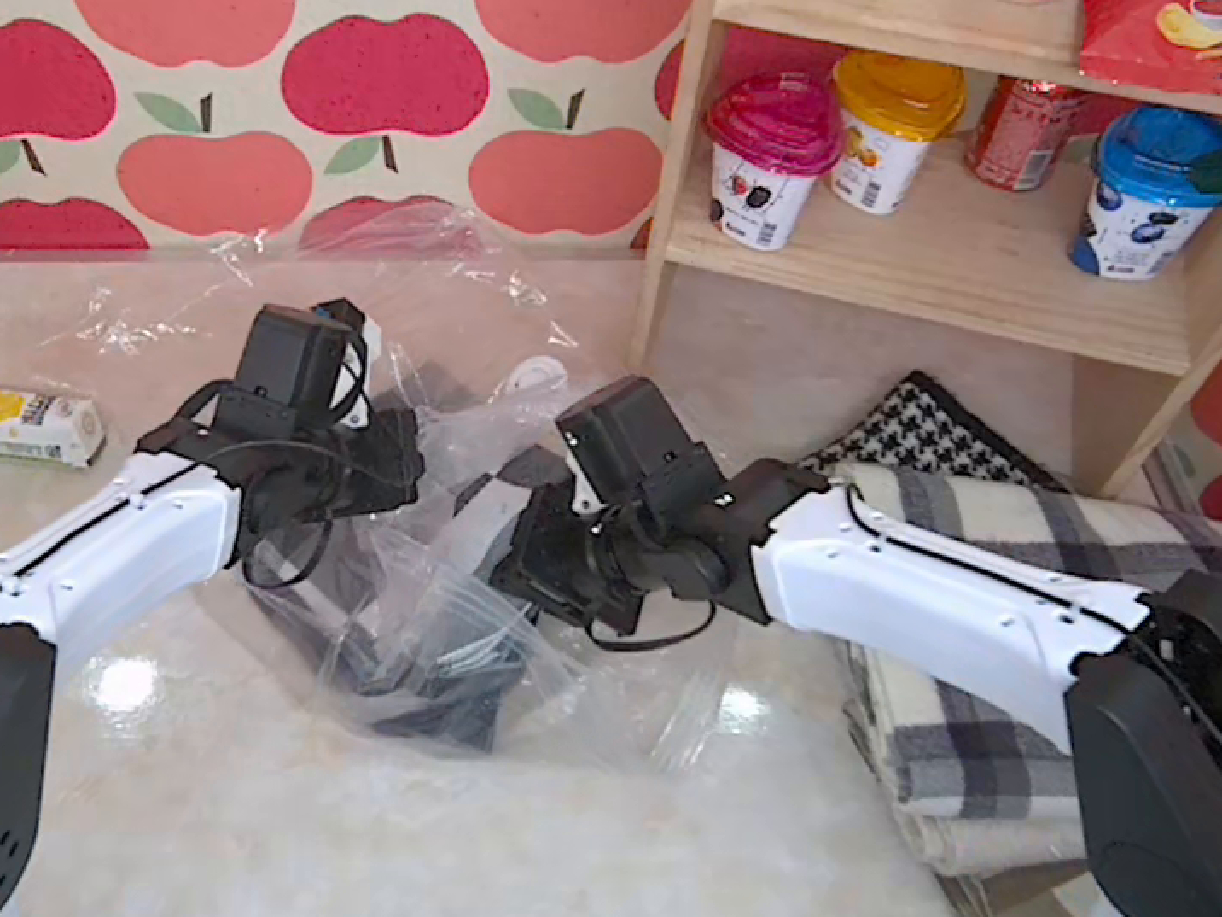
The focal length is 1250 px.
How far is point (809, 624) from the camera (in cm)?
63.1
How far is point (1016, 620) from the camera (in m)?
0.530
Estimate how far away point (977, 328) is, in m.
0.902
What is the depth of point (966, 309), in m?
0.912
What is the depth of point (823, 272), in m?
0.935
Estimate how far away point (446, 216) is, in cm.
123.4
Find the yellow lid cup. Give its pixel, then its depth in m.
(891, 108), 0.895 m
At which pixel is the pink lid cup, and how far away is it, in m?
(768, 134), 0.868 m
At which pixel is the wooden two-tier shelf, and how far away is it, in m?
(1093, 171), 0.865 m
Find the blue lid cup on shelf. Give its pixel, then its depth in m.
(1159, 169), 0.838 m
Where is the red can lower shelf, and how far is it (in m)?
(1018, 134), 0.930 m
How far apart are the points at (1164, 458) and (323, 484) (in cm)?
81.9
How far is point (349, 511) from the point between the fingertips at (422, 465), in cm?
10.3
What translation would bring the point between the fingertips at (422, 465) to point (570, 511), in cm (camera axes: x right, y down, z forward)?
9.8, 2.3, -10.6
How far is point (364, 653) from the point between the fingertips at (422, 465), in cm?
15.2
